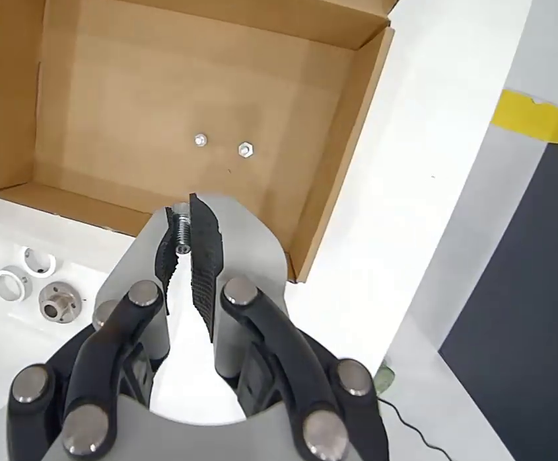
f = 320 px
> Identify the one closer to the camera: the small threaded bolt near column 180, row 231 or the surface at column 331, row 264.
the small threaded bolt near column 180, row 231
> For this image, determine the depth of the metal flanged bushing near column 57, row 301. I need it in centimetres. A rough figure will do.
34 cm
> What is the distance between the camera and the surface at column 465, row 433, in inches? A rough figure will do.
56 in
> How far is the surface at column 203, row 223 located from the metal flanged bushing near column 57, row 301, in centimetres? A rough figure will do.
33 cm
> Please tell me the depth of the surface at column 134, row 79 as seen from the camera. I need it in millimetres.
284 mm
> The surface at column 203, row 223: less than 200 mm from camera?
yes
